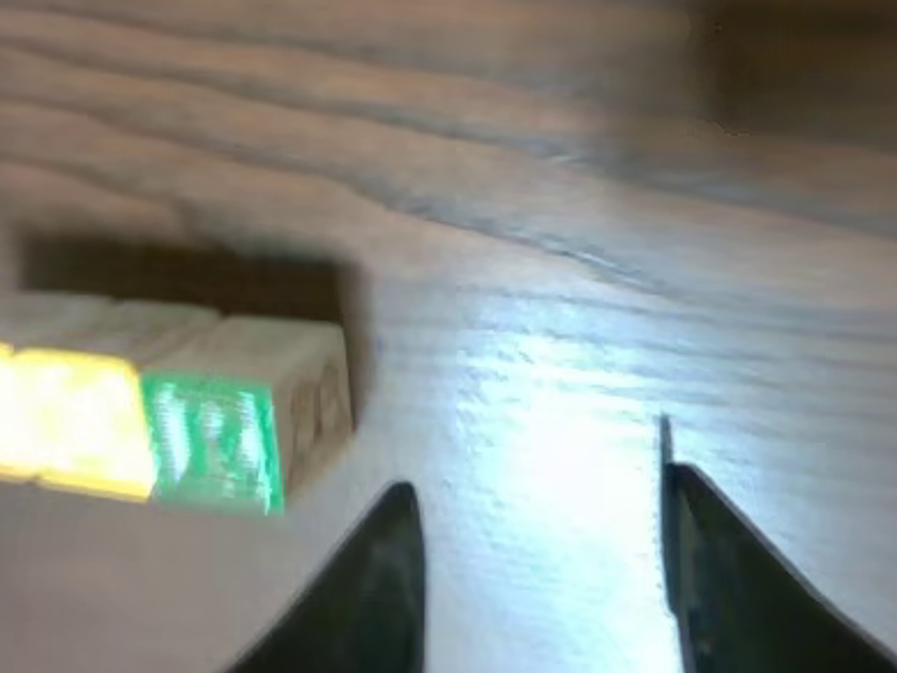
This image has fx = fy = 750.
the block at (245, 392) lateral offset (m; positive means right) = -0.052
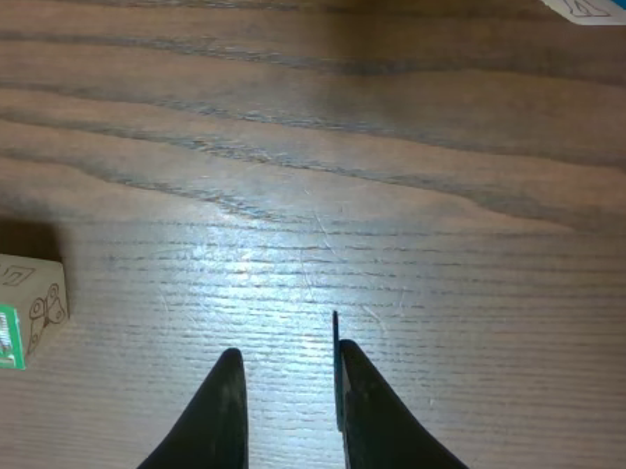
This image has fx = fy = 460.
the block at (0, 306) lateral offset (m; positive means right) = -0.092
